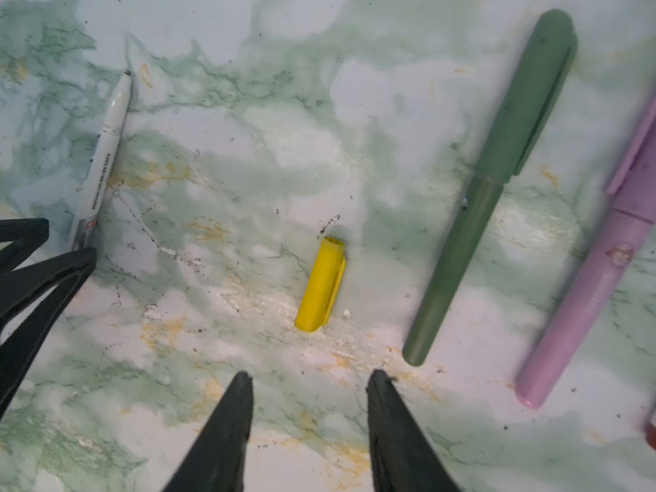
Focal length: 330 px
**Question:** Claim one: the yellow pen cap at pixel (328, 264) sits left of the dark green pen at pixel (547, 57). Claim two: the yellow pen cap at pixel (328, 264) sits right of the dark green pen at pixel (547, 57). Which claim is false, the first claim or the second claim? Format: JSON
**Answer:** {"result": "the second claim"}

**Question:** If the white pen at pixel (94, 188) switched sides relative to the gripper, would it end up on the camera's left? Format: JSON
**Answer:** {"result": "no"}

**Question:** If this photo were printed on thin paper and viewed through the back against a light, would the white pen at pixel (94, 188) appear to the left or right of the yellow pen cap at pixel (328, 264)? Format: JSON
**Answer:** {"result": "right"}

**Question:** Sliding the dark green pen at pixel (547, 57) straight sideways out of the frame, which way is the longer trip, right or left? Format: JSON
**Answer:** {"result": "left"}

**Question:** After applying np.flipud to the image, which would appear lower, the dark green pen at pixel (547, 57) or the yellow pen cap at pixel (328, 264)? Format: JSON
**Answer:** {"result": "the dark green pen"}

